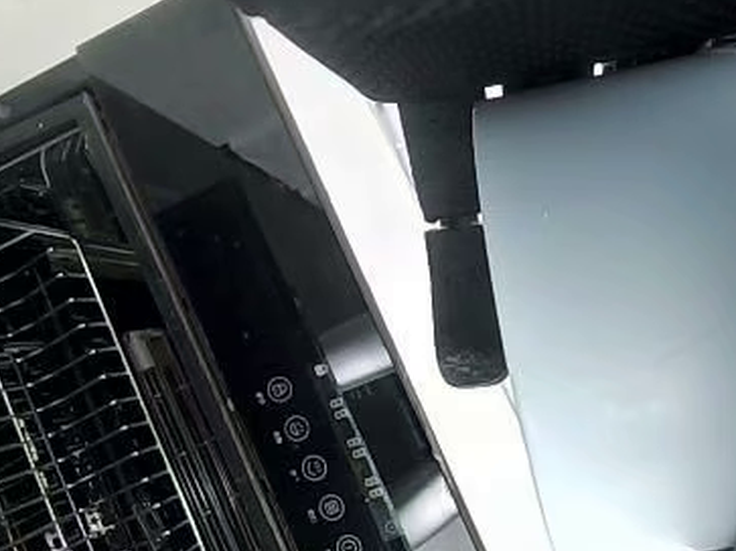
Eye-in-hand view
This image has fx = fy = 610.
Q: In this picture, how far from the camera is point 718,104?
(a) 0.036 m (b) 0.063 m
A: b
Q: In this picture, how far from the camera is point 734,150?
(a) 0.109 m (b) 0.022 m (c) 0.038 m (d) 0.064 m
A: d
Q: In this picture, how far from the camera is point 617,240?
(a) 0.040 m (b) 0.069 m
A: b
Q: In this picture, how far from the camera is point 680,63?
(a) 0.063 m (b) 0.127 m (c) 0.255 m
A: a
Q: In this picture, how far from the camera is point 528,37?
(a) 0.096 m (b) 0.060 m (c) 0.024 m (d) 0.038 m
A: b
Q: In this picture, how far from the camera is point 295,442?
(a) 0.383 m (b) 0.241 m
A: a
